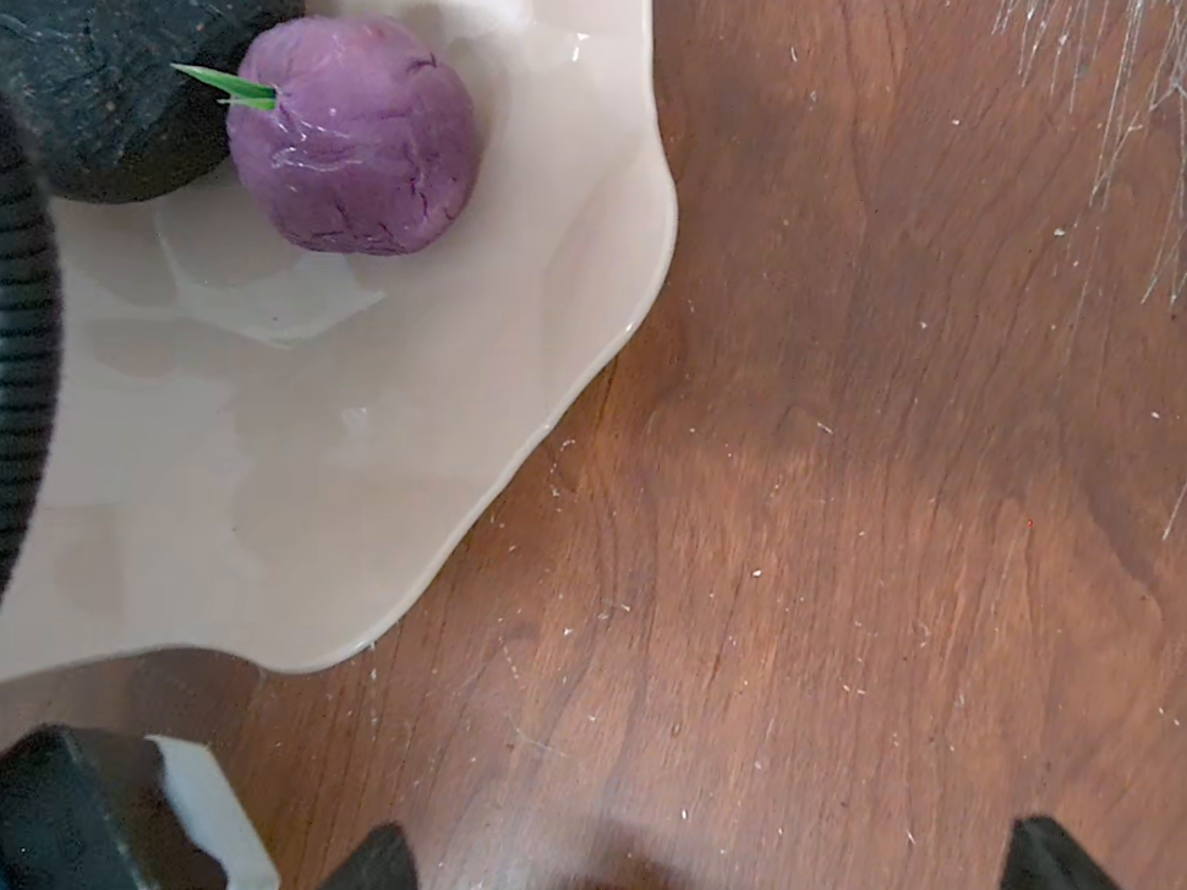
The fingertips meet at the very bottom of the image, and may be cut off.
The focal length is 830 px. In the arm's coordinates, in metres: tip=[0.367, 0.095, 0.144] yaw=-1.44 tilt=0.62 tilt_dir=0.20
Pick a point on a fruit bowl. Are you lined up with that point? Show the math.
Fruit bowl: at (306, 413)
Where the gripper would land if lowered straight down: (729, 668)
Offset right in the picture: about -0.117 m
Offset up in the picture: about 0.067 m
Picture right, in the arm's axes = (cos(yaw), sin(yaw)) = (cos(-1.44), sin(-1.44)) = (0.130, -0.991)
Picture up, in the arm's axes = (-sin(yaw), cos(yaw)) = (0.991, 0.130)
Move = offset right * picture right + offset up * picture up = -0.117 * (0.130, -0.991) + 0.067 * (0.991, 0.130) = (0.051, 0.125) m
New position = tip + move = (0.367, 0.095) + (0.051, 0.125) = (0.418, 0.220) m
Length of the move = sqrt(0.051^2 + 0.125^2) = 0.135 m
Lined up (within 0.02 m)? 0.135 >= 0.02, so no
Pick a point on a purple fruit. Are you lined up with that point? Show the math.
Purple fruit: at (355, 158)
Where the gripper would land if lowered straight down: (729, 668)
Offset right in the picture: about -0.088 m
Offset up in the picture: about 0.119 m
Picture right, in the arm's axes = (cos(yaw), sin(yaw)) = (cos(-1.44), sin(-1.44)) = (0.130, -0.991)
Picture up, in the arm's axes = (-sin(yaw), cos(yaw)) = (0.991, 0.130)
Move = offset right * picture right + offset up * picture up = -0.088 * (0.130, -0.991) + 0.119 * (0.991, 0.130) = (0.106, 0.103) m
New position = tip + move = (0.367, 0.095) + (0.106, 0.103) = (0.473, 0.198) m
Length of the move = sqrt(0.106^2 + 0.103^2) = 0.148 m
Lined up (within 0.02 m)? 0.148 >= 0.02, so no
